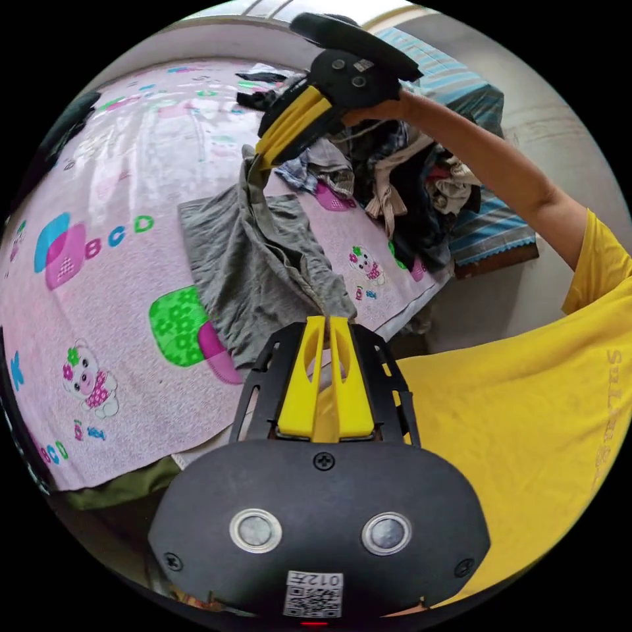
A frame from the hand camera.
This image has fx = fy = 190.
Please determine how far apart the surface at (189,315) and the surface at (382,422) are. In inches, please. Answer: 7.7 in
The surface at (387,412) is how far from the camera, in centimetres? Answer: 6.7 cm
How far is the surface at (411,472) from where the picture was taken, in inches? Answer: 1.6 in
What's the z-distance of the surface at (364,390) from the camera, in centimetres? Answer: 7.6 cm
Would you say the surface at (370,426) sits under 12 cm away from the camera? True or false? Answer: true
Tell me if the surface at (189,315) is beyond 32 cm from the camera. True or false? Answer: false
